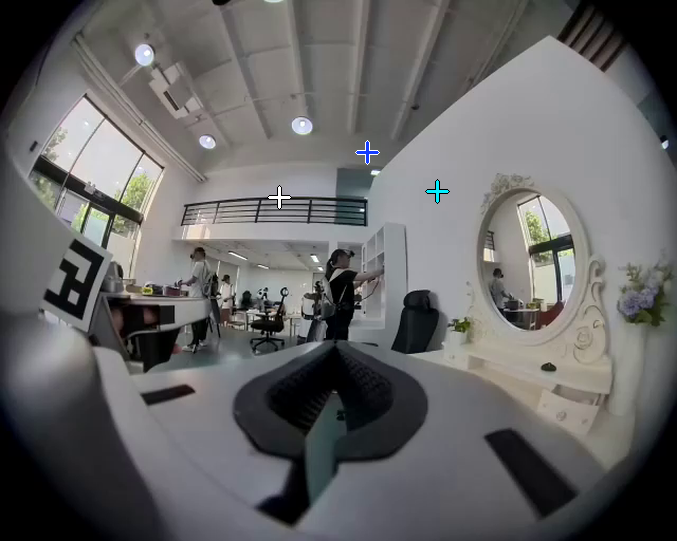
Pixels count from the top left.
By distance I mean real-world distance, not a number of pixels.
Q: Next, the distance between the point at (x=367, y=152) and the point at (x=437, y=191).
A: 415 cm
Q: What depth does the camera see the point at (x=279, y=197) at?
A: 399 cm
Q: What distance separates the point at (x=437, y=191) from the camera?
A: 106 cm
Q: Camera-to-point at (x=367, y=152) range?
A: 414 cm
